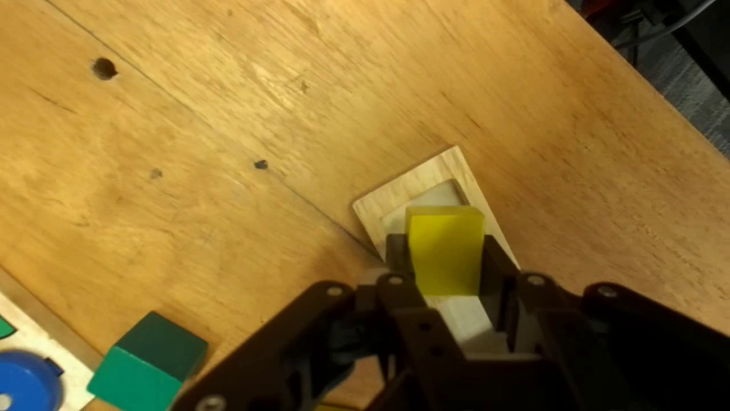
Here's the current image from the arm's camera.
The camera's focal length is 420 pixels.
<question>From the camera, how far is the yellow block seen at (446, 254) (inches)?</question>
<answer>6.2 in</answer>
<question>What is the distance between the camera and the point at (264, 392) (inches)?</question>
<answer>3.3 in</answer>
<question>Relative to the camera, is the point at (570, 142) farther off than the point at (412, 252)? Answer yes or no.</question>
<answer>yes</answer>
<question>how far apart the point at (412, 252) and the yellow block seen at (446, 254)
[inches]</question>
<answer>0.5 in</answer>
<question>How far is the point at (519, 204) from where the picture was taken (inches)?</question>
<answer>7.9 in</answer>
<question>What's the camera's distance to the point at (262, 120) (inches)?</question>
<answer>7.4 in</answer>
